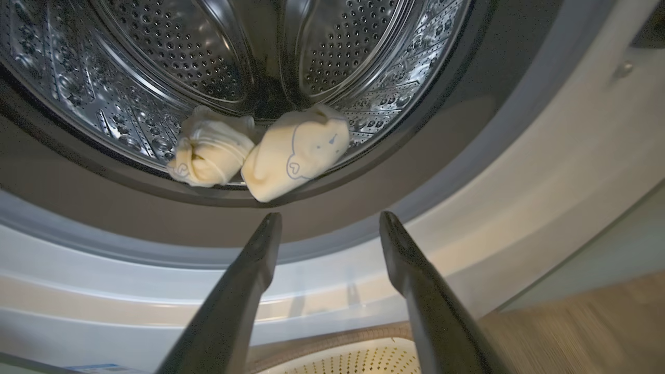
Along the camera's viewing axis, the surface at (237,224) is 21.1 centimetres out.
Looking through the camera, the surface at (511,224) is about 18.6 centimetres away.
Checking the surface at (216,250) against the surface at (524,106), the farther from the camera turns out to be the surface at (216,250).
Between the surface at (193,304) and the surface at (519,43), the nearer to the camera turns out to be the surface at (519,43).
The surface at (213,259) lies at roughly 19.2 centimetres from the camera.
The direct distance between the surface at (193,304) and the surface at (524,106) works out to 28.8 centimetres.
